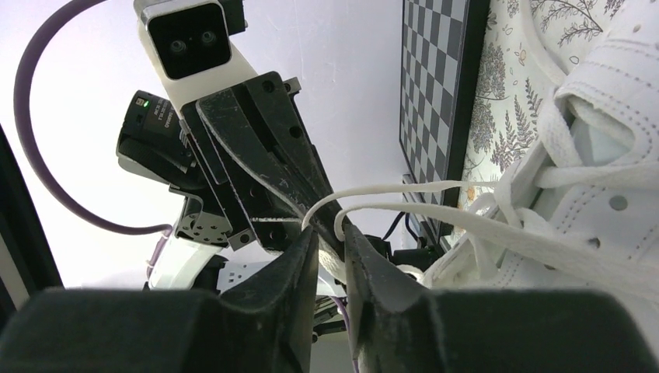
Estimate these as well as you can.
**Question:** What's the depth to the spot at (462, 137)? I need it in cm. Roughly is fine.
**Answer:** about 37 centimetres

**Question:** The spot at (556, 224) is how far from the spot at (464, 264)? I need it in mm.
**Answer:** about 41 millimetres

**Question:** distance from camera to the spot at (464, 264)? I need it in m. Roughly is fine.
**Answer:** about 0.13 metres

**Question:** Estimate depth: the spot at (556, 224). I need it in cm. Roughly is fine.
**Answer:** about 10 centimetres

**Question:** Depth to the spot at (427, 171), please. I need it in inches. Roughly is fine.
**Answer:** about 19 inches

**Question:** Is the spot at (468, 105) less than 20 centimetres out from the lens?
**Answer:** no

